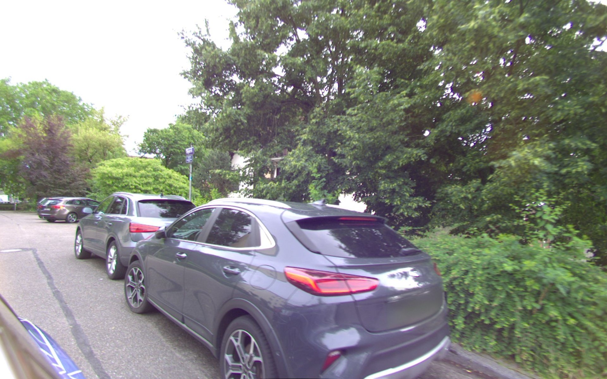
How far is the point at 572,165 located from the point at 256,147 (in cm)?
639

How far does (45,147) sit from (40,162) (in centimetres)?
143

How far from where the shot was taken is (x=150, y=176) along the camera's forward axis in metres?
20.5

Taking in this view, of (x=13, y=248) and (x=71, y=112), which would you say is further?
(x=71, y=112)

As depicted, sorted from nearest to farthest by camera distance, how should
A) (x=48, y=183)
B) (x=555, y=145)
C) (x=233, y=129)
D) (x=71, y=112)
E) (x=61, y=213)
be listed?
1. (x=555, y=145)
2. (x=233, y=129)
3. (x=61, y=213)
4. (x=48, y=183)
5. (x=71, y=112)

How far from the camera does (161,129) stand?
123 ft

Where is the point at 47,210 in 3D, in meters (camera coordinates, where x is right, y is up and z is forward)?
(-14.52, -1.25, 18.23)

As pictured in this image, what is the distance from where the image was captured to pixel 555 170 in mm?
4089

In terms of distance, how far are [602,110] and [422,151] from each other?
239 centimetres

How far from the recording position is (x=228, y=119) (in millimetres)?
7837

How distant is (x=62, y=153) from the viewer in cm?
3072

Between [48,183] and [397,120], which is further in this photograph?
[48,183]

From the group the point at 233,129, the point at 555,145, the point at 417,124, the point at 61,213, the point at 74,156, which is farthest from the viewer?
the point at 74,156

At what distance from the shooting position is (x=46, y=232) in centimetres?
1358

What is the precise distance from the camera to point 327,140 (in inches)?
294

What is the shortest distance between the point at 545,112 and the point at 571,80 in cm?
51

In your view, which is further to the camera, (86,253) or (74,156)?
(74,156)

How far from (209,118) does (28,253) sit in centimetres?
570

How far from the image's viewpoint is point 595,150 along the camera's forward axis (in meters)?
4.30

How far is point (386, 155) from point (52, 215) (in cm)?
1983

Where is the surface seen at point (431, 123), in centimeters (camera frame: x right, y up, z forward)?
(283, 136, 675)

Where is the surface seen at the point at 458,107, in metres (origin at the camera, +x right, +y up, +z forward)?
(3.13, 1.55, 6.17)

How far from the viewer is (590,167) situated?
3.80 m
